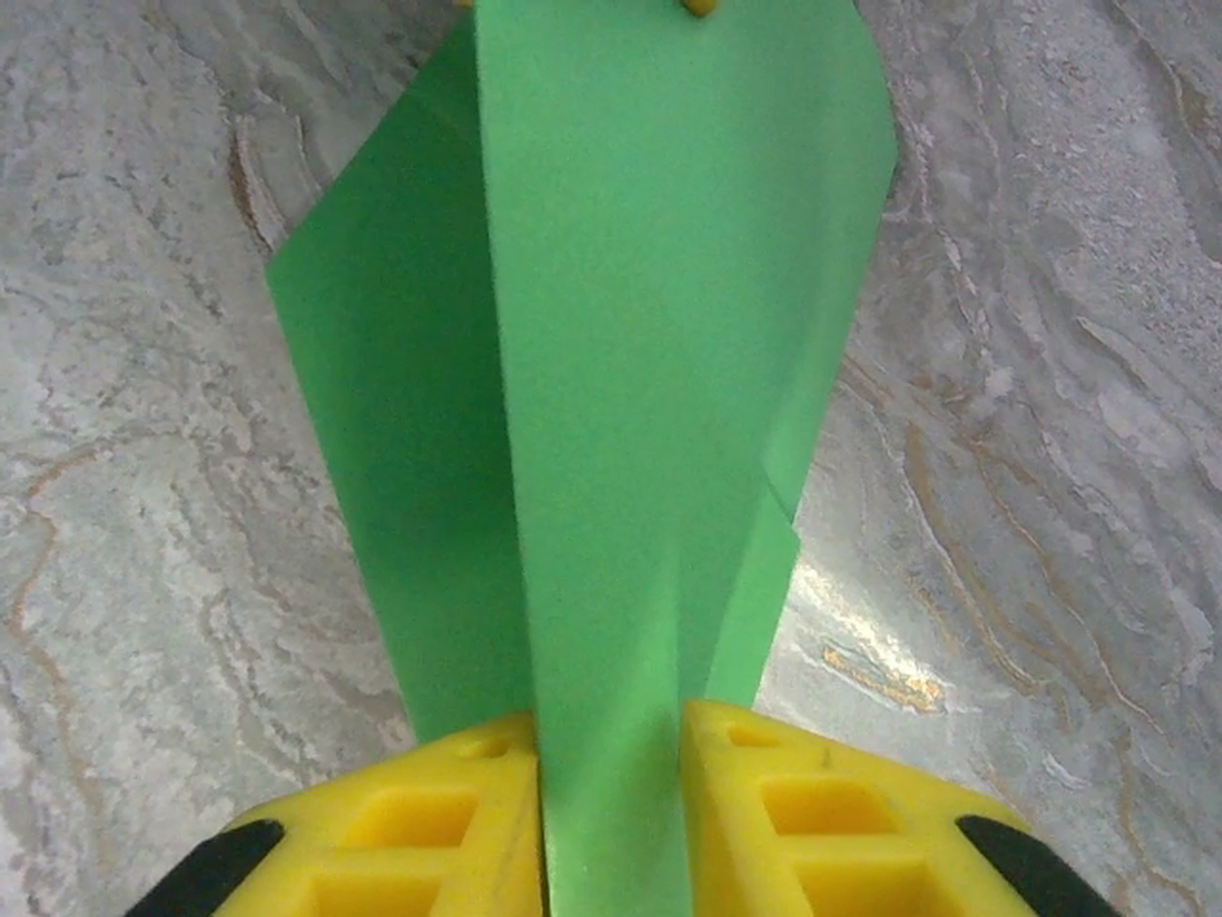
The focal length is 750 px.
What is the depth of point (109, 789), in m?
0.092
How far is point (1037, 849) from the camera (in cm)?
5.8
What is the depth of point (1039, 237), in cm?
17.7
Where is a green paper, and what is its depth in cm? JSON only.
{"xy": [659, 425], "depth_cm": 10.1}
